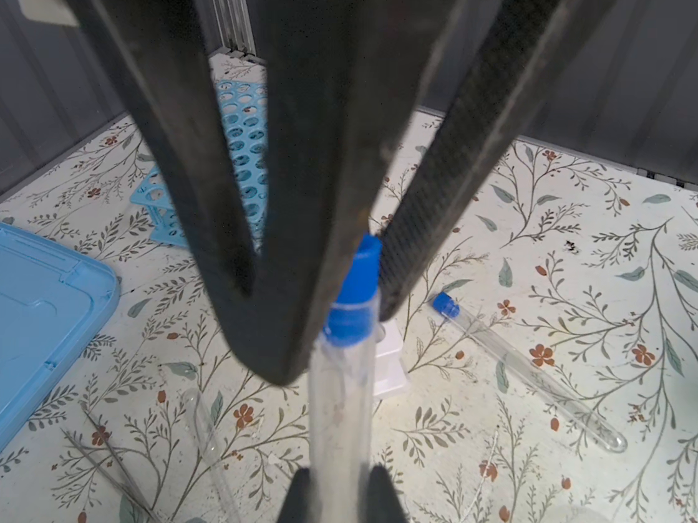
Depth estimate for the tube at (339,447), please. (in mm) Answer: The estimated depth of the tube at (339,447) from the camera is 84 millimetres.
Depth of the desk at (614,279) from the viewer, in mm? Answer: The depth of the desk at (614,279) is 380 millimetres.
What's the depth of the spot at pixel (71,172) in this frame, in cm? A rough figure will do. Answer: The distance between the lens and the spot at pixel (71,172) is 49 centimetres.
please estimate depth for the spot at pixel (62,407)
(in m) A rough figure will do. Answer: The spot at pixel (62,407) lies at roughly 0.32 metres from the camera.
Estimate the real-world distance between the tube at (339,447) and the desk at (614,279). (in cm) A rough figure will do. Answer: Going straight from the tube at (339,447) to the desk at (614,279) covers 38 centimetres.
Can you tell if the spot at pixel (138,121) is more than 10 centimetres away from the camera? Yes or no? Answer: No
